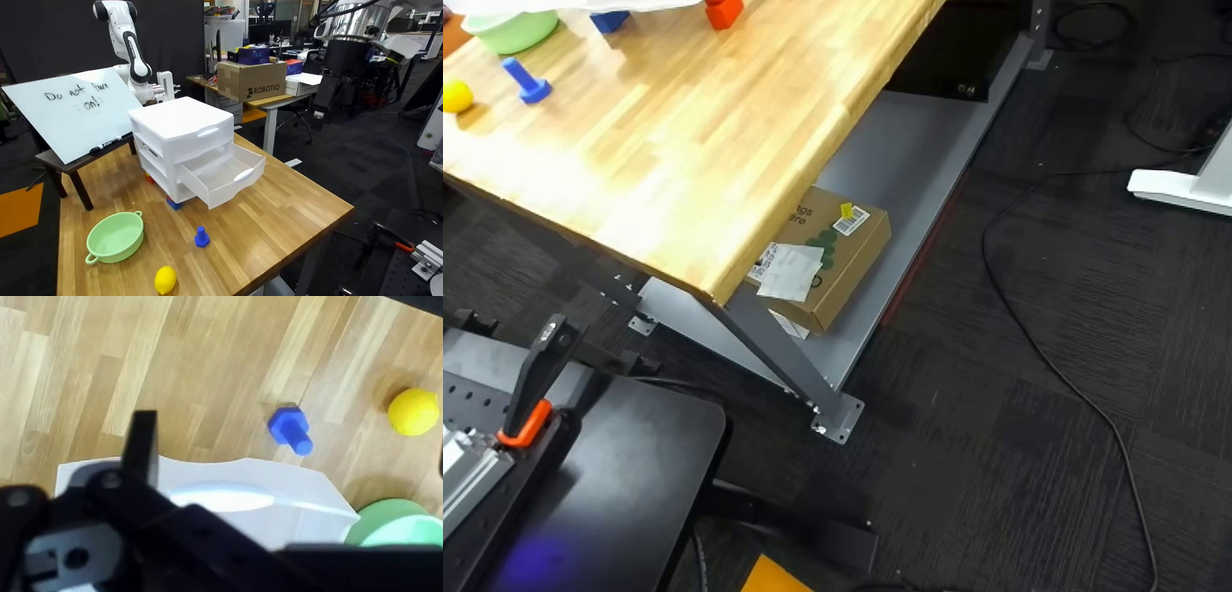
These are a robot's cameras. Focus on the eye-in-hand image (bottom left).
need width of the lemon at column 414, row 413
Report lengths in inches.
2.3 inches
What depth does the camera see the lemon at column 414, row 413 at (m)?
0.619 metres
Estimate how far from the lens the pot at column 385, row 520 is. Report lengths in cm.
67.3 centimetres
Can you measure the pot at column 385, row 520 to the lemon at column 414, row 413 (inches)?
6.0 inches
